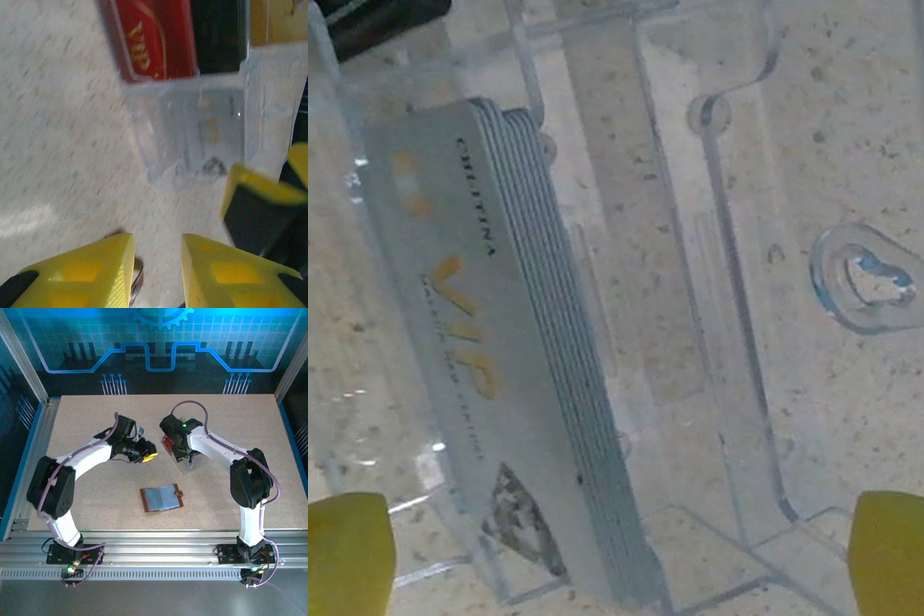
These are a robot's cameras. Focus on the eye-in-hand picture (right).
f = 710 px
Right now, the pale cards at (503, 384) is 3.4 centimetres from the gripper tips.
